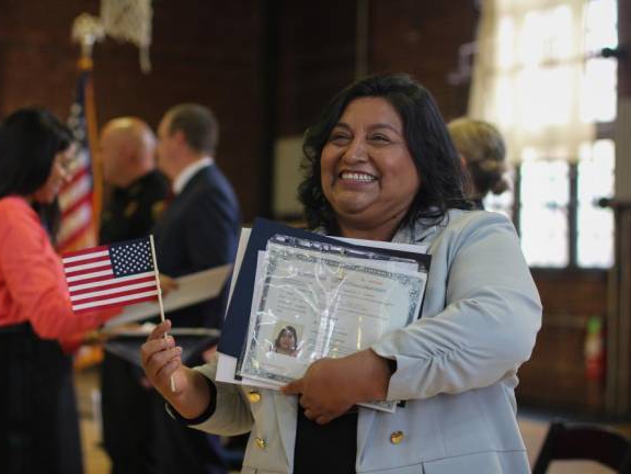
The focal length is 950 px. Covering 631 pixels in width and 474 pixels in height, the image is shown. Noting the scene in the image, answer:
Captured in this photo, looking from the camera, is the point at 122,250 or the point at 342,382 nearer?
the point at 342,382

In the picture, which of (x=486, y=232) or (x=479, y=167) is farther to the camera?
(x=479, y=167)

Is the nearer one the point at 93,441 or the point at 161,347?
the point at 161,347

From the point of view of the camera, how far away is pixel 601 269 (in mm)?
8380

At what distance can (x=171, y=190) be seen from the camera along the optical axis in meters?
5.18

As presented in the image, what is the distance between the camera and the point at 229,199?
434 centimetres

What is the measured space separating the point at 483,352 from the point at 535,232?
747 cm

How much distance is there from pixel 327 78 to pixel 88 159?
13.6 feet

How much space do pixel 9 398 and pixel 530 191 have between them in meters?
6.39

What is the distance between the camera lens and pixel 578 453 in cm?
276

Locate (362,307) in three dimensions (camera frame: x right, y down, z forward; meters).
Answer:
(0.08, 0.12, 1.59)

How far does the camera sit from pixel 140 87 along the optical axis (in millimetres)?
10930

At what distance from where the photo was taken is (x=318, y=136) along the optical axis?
1.83 metres

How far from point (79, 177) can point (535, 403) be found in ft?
14.9

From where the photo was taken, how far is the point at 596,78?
327 inches

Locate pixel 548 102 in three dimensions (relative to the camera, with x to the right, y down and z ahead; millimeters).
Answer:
(2050, -1182, 8415)

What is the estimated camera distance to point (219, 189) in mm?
4305

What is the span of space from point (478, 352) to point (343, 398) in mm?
222

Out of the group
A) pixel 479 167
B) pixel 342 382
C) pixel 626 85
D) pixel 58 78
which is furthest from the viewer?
pixel 58 78

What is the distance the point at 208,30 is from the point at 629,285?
228 inches

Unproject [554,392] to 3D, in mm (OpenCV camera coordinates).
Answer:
(2165, 1402, 8643)

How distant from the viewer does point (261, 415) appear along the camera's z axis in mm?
1659

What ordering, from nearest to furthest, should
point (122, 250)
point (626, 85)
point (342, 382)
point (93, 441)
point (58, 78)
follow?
1. point (342, 382)
2. point (122, 250)
3. point (93, 441)
4. point (626, 85)
5. point (58, 78)
